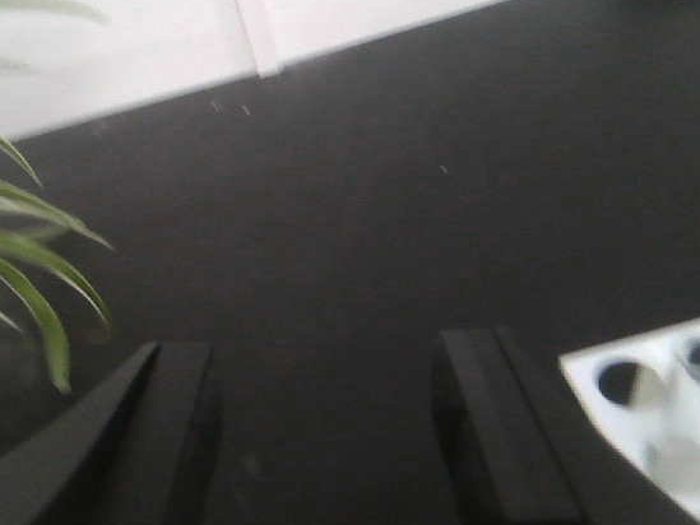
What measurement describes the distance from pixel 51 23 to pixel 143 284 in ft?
1.107

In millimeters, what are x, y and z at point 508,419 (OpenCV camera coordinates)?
(22, 22, 93)

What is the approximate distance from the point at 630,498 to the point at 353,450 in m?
0.310

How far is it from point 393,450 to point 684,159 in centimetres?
32.8

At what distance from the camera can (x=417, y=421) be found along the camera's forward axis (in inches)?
14.99

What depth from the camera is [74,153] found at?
690 millimetres

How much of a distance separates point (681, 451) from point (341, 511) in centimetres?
17.7

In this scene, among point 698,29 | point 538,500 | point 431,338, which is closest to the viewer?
point 538,500

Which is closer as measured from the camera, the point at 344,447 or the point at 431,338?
the point at 344,447

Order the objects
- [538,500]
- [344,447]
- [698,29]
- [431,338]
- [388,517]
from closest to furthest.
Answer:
[538,500] < [388,517] < [344,447] < [431,338] < [698,29]

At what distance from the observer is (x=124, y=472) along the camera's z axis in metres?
0.086

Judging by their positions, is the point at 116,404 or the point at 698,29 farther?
the point at 698,29

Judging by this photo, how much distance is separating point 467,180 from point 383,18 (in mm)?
307

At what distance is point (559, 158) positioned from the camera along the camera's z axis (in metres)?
0.530

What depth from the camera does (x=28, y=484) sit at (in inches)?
2.89

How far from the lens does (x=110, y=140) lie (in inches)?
27.38

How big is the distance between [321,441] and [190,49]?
50.1 cm

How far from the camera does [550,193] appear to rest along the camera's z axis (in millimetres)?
501

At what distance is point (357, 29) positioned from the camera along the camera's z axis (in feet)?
2.415

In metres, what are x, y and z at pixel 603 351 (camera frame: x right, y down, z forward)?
(0.109, 0.038, 0.281)

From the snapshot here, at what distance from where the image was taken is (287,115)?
66.8cm

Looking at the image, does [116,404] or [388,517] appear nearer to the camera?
[116,404]

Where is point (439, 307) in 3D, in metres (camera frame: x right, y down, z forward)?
(0.061, 0.031, 0.438)
